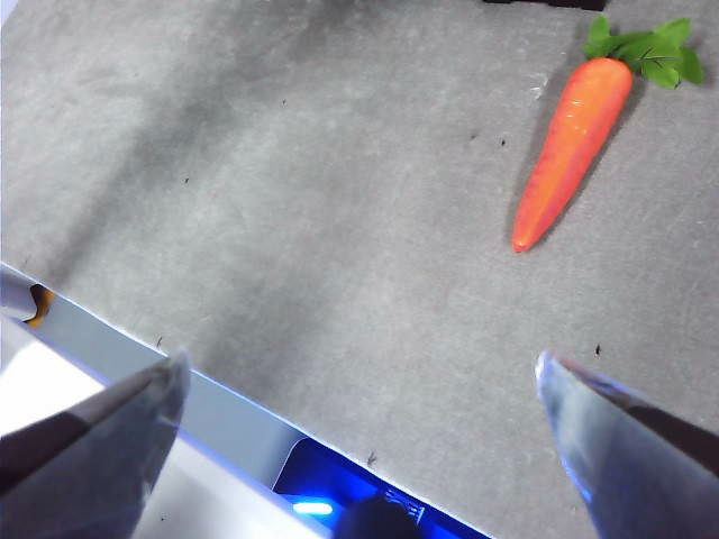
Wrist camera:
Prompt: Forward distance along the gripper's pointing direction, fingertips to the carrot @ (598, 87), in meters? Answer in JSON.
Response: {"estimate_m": 0.229}

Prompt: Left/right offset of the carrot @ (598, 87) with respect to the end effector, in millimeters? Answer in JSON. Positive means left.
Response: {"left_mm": -147}

